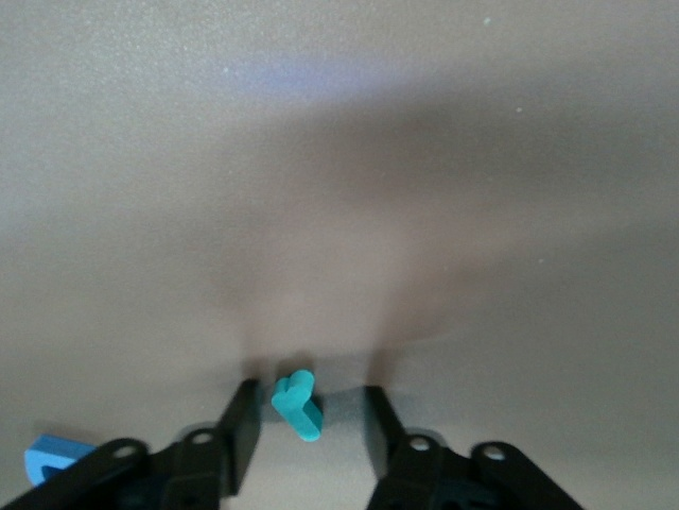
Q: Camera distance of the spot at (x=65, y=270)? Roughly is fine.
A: Roughly 14 centimeters from the viewpoint.
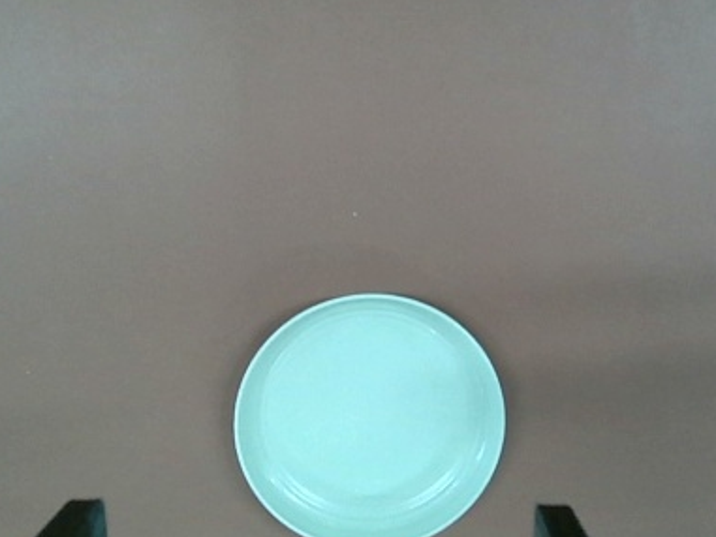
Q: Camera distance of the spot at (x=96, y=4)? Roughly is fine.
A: Roughly 50 centimeters from the viewpoint.
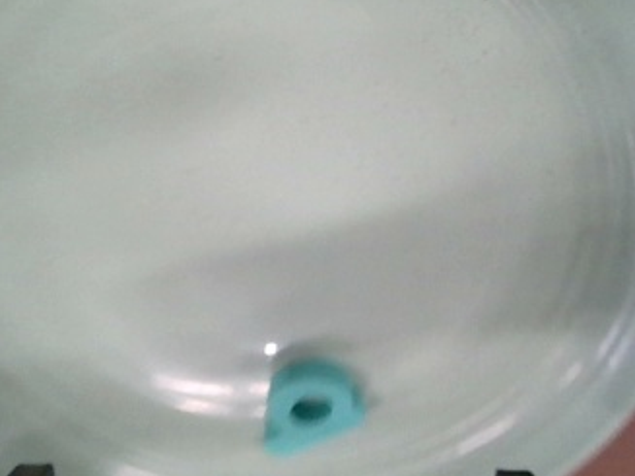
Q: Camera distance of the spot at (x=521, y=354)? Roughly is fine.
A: Roughly 20 centimeters from the viewpoint.
